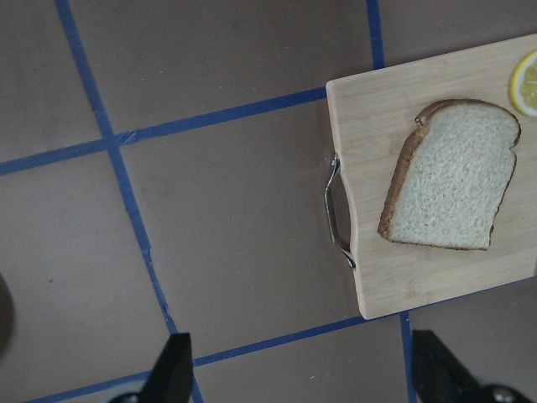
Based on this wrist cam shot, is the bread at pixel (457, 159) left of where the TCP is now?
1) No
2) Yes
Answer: 1)
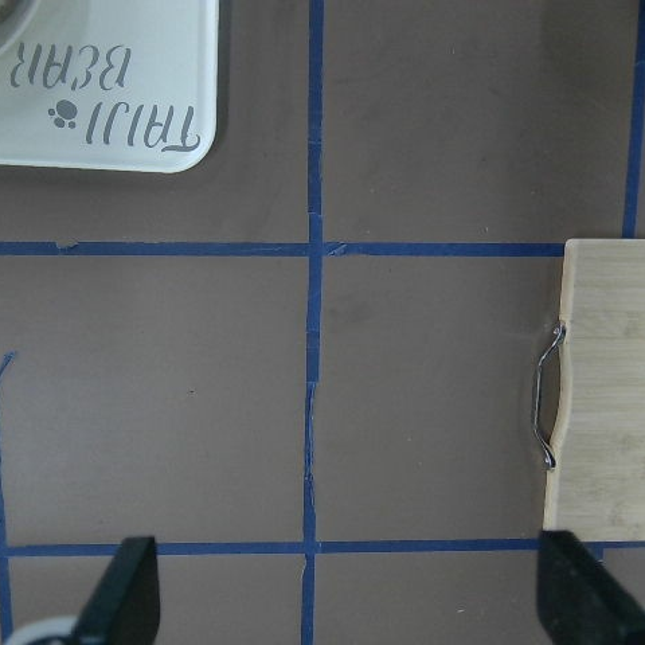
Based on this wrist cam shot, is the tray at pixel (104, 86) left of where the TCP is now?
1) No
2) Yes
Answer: 2)
